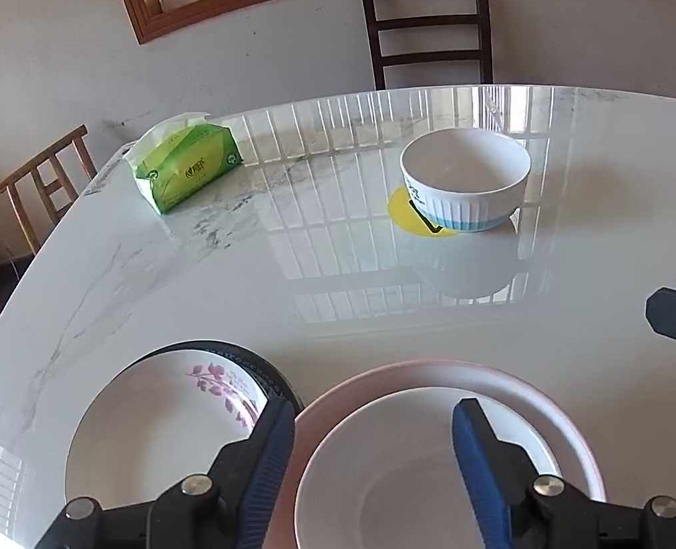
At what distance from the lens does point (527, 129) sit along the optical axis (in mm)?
451

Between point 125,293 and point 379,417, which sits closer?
point 379,417

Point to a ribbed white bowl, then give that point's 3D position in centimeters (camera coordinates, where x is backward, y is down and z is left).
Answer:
[466, 177], at (-36.7, -9.4, -12.0)

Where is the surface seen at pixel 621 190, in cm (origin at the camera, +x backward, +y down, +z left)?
(-34.6, -9.3, -29.1)

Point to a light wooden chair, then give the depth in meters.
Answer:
(45, 183), 1.183 meters

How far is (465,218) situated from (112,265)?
0.384 metres

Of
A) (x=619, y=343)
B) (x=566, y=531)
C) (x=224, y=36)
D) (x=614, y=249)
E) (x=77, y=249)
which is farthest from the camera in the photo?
(x=224, y=36)

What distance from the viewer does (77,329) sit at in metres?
0.370

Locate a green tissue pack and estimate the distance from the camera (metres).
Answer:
[186,170], 0.460 metres

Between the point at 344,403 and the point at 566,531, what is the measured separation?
130mm

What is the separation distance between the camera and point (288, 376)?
28.1 cm

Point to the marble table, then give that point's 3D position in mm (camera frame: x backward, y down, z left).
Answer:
(613, 250), at (-296, -24, -236)

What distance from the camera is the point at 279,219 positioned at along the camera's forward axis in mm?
410

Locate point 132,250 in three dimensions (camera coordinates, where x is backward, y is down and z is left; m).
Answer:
(-0.439, -0.030, 0.242)

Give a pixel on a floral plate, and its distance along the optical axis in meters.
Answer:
[145, 450], 0.243 meters

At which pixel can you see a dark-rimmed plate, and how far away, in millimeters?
(246, 357), 260 millimeters

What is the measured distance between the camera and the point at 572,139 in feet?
1.393

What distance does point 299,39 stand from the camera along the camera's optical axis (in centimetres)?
100.0

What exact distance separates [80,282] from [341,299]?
1.092ft

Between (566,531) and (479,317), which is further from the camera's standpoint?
(479,317)

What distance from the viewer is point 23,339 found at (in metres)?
0.383

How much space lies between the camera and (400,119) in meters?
0.519

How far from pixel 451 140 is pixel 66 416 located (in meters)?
0.436
